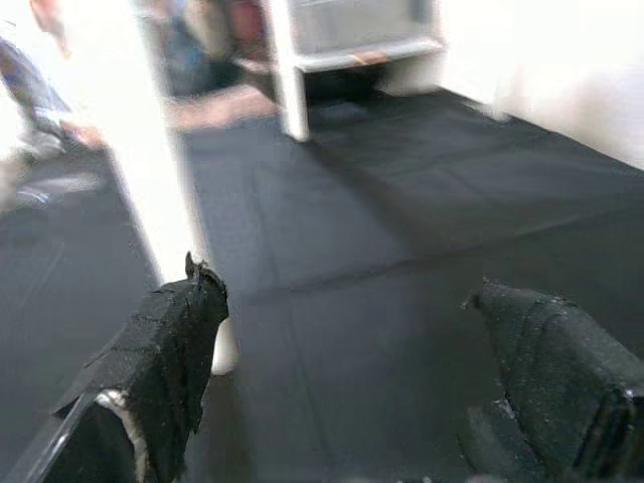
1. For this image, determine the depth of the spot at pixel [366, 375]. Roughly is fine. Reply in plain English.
That's 283 millimeters.
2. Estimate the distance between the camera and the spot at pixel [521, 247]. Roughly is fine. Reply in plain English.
The depth is 404 millimeters.
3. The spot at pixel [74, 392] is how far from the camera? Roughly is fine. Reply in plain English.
The camera is 60 millimeters from the spot at pixel [74, 392].
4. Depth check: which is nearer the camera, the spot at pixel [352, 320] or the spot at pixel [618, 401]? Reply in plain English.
The spot at pixel [618, 401] is closest.
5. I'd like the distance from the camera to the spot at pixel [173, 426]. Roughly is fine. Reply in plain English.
The depth is 74 millimeters.
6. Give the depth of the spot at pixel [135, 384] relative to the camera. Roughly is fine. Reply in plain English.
The depth is 63 millimeters.
